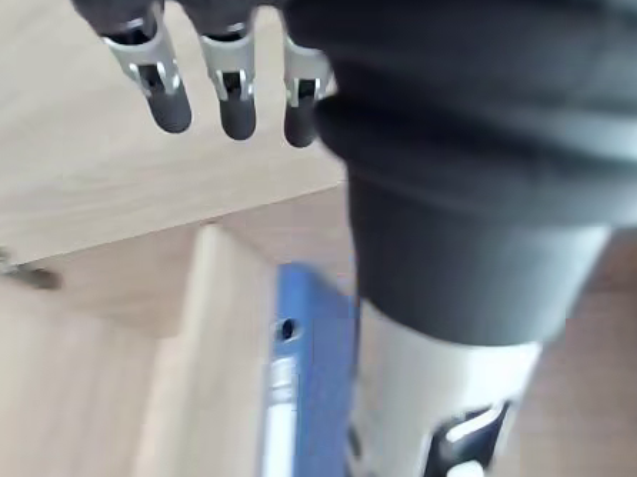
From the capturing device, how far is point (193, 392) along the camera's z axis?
13.15 inches

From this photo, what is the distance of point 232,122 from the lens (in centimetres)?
18.9

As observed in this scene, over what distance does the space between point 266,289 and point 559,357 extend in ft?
1.174

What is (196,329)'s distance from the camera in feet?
1.136

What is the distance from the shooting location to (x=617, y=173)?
0.058 meters

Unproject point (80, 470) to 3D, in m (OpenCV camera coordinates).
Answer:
(-0.340, 0.330, 0.622)

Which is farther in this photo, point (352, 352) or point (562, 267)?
point (352, 352)

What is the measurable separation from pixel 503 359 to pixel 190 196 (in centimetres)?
29.1

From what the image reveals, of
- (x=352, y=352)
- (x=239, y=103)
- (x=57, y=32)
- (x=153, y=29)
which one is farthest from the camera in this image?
(x=352, y=352)

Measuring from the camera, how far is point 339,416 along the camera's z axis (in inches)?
18.32

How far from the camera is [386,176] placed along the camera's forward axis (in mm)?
64

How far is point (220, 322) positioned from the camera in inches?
14.67

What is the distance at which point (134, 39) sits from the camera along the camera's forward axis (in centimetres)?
12.1

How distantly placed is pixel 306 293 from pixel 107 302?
11.78 inches

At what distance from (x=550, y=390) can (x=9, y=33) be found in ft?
1.964

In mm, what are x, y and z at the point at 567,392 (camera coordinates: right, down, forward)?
(282, 173, 511)

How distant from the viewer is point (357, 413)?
110 millimetres

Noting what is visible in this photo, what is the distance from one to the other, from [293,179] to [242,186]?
0.042 metres

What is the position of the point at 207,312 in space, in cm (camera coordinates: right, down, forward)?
(-9.2, 6.0, 35.8)

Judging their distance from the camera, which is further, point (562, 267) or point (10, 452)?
point (10, 452)

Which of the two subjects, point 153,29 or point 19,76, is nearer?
point 153,29

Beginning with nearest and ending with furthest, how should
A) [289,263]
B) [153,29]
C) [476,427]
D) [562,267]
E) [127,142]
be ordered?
[562,267] → [476,427] → [153,29] → [127,142] → [289,263]

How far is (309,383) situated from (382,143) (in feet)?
1.301
